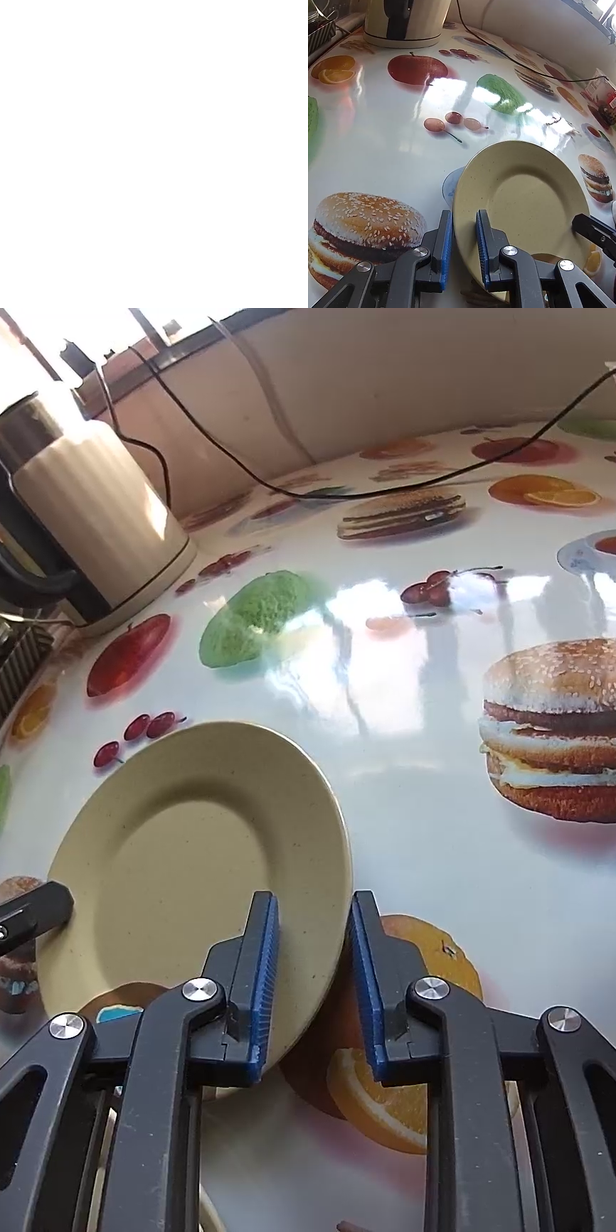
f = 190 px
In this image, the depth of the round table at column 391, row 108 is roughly 17 cm.
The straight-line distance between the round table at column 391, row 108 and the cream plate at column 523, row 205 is 15 cm.
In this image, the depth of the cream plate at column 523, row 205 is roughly 14 cm.
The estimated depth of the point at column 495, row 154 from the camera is 15 cm.
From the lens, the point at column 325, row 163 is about 12 cm away.
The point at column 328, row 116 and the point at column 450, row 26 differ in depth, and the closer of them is the point at column 328, row 116.
